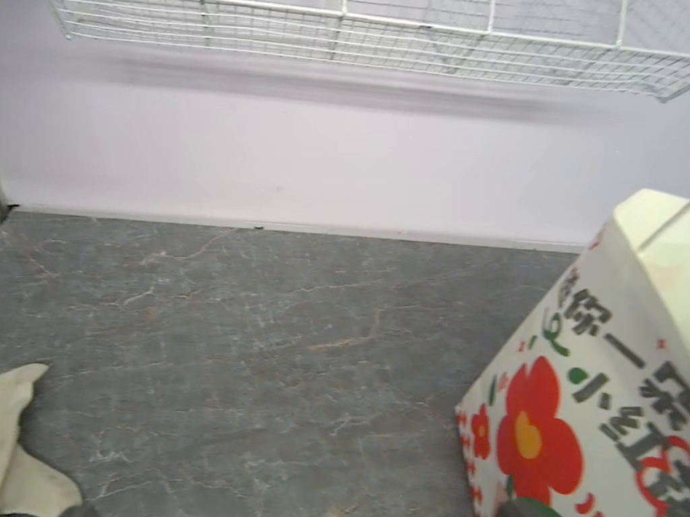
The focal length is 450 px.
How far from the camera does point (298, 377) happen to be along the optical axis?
1.558 feet

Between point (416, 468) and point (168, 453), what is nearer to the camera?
point (168, 453)

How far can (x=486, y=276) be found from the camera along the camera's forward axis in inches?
25.66

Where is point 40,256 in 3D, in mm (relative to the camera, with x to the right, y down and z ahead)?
(-381, -3, 522)

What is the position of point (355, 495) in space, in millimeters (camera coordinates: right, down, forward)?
(7, 198, 401)

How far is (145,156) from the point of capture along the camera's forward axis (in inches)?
22.98

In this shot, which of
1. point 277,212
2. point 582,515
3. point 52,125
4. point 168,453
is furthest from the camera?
point 277,212

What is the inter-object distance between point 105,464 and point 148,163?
0.368 metres

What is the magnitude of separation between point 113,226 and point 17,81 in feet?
0.632

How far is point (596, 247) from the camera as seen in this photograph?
28.8 centimetres

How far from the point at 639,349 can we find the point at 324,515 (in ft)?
0.881

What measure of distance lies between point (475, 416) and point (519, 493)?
108 mm

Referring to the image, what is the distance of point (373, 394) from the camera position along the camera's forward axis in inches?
18.87

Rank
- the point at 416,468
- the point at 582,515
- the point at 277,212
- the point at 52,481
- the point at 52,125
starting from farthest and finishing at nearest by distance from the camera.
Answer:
1. the point at 277,212
2. the point at 52,125
3. the point at 416,468
4. the point at 52,481
5. the point at 582,515

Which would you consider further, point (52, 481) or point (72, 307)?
point (72, 307)

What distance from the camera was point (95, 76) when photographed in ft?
1.686

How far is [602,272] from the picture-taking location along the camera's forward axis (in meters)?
0.279

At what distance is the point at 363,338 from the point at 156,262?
27.4cm

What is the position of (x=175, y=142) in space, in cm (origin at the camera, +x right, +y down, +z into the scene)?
(-22.5, -14.2, 57.9)

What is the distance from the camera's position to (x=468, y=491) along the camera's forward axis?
1.398 feet

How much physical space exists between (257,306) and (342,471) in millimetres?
204

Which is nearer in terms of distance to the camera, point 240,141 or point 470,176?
point 240,141

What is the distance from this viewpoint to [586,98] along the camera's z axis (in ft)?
2.028
